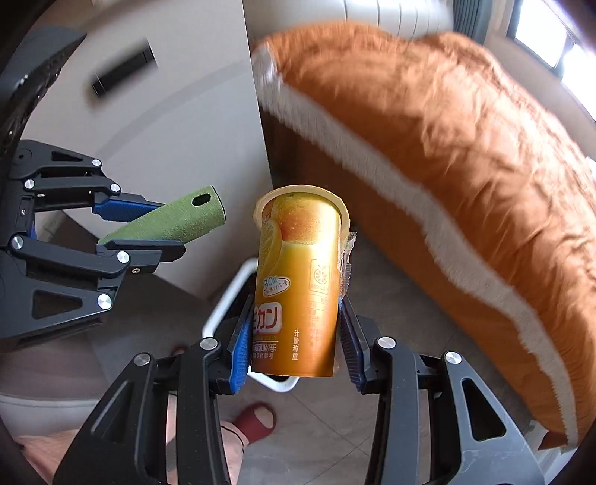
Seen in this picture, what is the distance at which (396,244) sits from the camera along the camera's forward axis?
1.859 ft

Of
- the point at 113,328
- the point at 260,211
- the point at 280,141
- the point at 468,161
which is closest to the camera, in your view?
the point at 260,211

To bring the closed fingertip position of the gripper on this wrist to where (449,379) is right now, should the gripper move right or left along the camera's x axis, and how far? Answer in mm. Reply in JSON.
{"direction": "right", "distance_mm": 47}

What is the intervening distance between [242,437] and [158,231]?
2.151 ft

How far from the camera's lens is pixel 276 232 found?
0.109m

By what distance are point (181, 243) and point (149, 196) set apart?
219 millimetres

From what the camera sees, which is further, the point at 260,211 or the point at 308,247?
the point at 260,211

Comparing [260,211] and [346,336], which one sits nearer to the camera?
[346,336]

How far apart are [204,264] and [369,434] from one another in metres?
0.715

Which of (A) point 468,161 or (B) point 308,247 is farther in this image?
(A) point 468,161

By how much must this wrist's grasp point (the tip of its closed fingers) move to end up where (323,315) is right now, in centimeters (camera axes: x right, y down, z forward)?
(1.0, -0.8, -3.9)

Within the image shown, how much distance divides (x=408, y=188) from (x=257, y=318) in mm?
391

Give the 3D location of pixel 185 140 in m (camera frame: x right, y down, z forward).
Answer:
(-0.154, -0.145, 0.267)

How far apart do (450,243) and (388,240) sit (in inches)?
9.45

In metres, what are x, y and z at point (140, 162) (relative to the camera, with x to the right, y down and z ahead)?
(-0.203, -0.108, 0.233)

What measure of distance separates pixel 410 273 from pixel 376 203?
0.823 ft

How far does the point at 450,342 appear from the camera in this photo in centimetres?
61.7

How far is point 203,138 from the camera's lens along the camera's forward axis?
11.36 inches

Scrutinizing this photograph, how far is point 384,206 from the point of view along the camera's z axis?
0.493 m

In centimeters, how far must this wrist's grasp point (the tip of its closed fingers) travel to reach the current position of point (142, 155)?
26.9

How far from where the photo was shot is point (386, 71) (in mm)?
405

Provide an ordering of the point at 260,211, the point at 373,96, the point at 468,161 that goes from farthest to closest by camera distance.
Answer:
the point at 373,96 → the point at 468,161 → the point at 260,211

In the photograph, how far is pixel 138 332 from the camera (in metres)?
0.672

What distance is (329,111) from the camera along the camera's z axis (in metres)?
0.410

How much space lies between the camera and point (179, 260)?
17.09 inches

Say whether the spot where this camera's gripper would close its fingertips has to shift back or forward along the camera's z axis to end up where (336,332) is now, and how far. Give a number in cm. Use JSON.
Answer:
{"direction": "back", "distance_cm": 3.5}

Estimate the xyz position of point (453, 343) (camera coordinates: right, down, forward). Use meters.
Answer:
(0.554, 0.346, 0.615)
